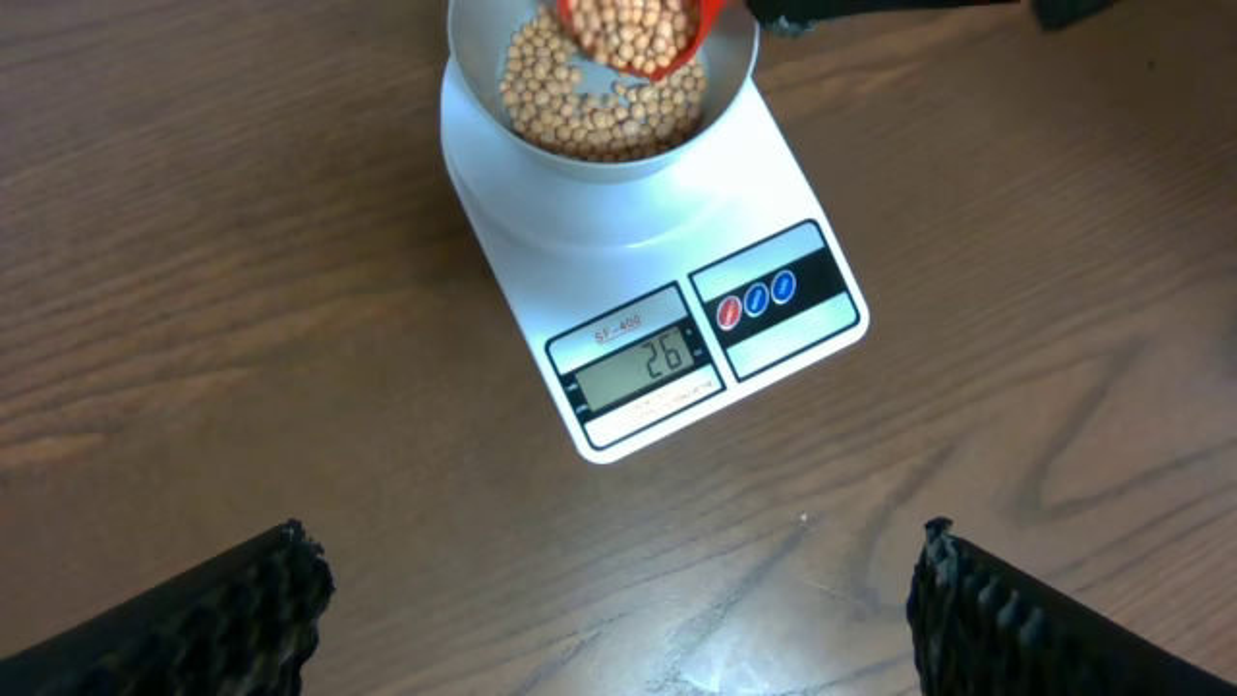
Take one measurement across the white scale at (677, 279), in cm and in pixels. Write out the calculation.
Real span: about 15.1 cm
Opposite edges: (497, 277), (783, 141)
Apparent span = sqrt((783 - 497)^2 + (277 - 141)^2) = 317 px
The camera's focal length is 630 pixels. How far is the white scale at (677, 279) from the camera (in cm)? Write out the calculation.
Depth = focal length * real span / apparent span = 630 * 15.1 / 317 = 30.0 cm
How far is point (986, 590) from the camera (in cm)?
8.1
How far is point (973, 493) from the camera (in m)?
0.30
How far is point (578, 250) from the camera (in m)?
0.28
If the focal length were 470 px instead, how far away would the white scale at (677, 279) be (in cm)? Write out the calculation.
Depth = focal length * real span / apparent span = 470 * 15.1 / 317 = 22.4 cm
